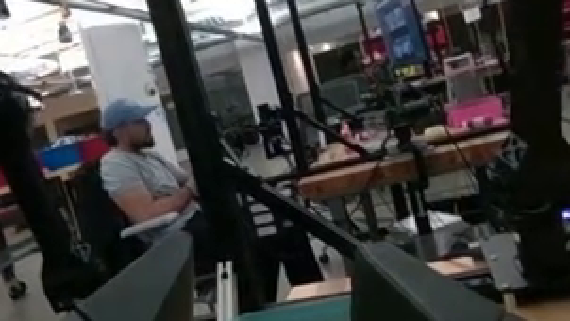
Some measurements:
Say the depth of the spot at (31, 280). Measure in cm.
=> 512.2 centimetres.
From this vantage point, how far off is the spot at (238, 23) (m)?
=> 5.070 metres.
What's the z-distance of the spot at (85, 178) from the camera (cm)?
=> 269.0 centimetres.
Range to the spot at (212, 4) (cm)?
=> 501.7 centimetres.
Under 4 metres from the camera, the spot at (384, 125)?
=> Yes.
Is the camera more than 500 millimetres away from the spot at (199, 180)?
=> Yes.
